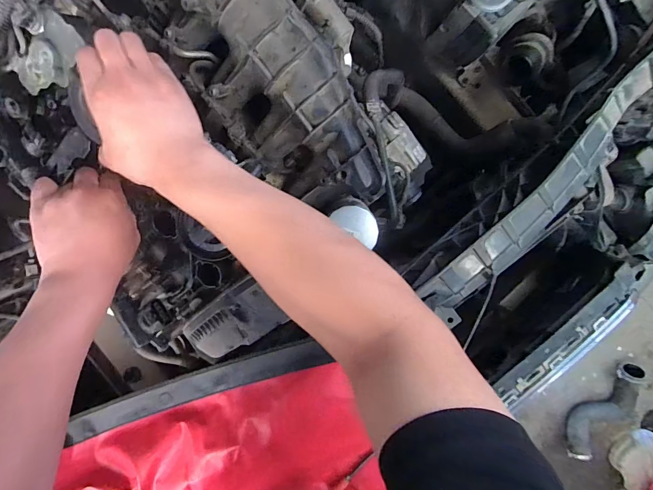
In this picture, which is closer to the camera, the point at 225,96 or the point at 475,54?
the point at 225,96

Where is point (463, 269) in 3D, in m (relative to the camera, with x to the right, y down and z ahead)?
(0.179, 0.033, 0.497)

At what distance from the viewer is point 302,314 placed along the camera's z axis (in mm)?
329

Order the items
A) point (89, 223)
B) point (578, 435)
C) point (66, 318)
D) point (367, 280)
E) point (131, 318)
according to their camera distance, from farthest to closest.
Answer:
point (578, 435)
point (131, 318)
point (89, 223)
point (66, 318)
point (367, 280)

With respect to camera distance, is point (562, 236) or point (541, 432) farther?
point (541, 432)

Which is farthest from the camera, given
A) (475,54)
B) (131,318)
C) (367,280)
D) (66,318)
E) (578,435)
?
(578,435)

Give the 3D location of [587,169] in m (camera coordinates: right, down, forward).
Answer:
(0.355, -0.102, 0.522)

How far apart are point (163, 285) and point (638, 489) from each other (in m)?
1.854

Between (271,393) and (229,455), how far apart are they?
0.332 feet

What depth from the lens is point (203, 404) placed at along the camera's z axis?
0.515 metres

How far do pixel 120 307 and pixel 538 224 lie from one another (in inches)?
21.96

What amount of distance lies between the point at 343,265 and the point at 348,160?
0.675 feet

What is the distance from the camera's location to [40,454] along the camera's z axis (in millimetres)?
291

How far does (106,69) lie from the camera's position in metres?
0.338

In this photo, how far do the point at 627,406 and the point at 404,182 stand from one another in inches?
58.73

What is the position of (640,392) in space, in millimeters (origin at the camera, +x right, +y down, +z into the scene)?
(1135, 537, 1400)

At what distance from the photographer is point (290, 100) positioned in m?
0.454

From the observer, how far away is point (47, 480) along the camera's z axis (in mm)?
300

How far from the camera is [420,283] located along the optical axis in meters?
0.503

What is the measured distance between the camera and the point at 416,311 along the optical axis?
29.6cm

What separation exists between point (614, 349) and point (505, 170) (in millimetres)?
1239

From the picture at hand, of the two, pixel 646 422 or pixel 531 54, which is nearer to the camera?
pixel 531 54

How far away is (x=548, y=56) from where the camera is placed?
64.7 cm
